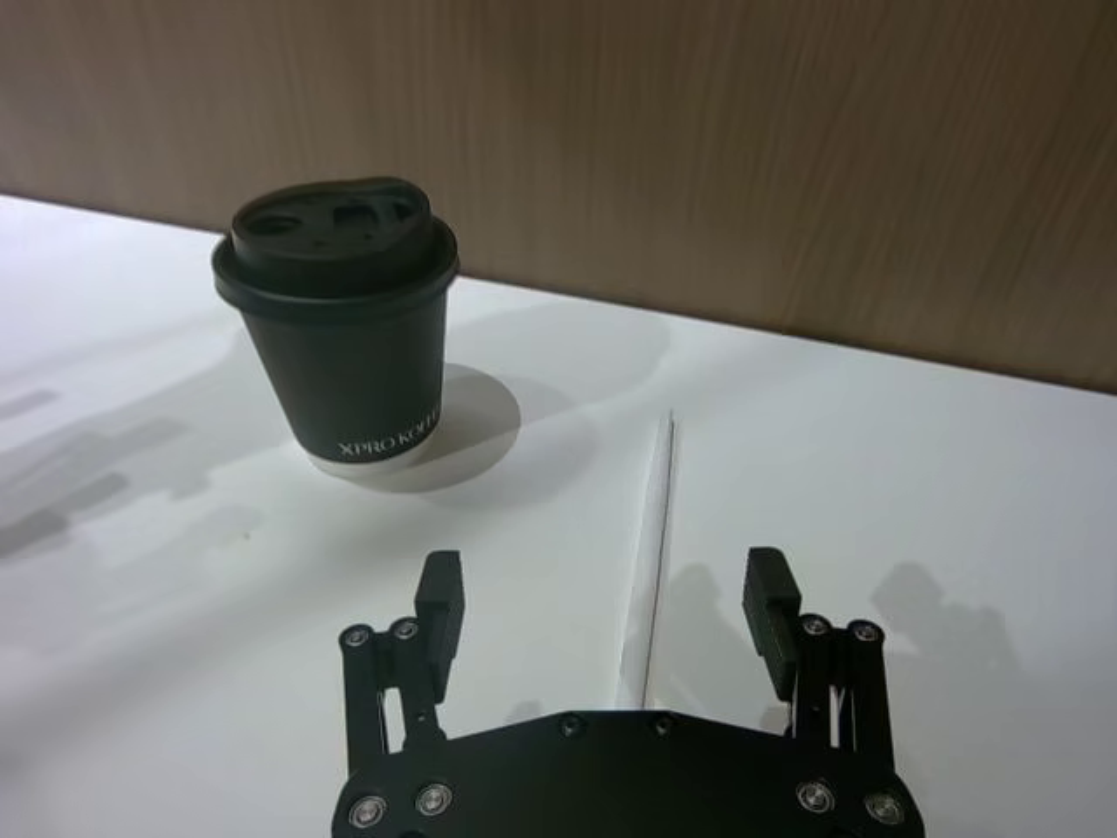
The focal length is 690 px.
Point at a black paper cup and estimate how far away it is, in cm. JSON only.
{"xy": [335, 271], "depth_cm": 22.8}
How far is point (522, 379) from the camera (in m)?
0.36
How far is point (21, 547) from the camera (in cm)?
26.5
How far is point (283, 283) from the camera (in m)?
0.23
